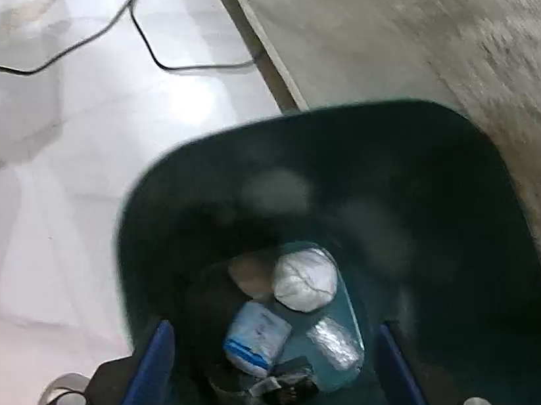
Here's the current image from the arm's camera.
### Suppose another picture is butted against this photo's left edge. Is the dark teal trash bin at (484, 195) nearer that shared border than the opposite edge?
No.

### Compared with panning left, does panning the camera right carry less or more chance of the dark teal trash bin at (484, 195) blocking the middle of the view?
More.

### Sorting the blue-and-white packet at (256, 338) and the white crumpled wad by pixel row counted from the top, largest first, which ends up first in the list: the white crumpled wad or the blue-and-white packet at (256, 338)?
The blue-and-white packet.

